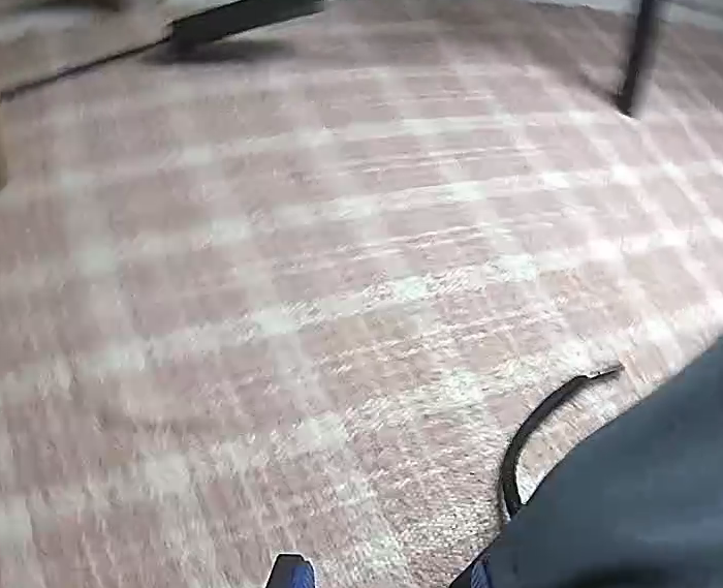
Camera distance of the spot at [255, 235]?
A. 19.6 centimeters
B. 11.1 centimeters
A
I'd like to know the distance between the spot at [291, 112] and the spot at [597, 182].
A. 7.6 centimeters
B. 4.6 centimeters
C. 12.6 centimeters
C
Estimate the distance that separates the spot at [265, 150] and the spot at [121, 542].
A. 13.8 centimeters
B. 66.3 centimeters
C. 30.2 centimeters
A
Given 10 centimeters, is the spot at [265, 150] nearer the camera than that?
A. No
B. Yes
A
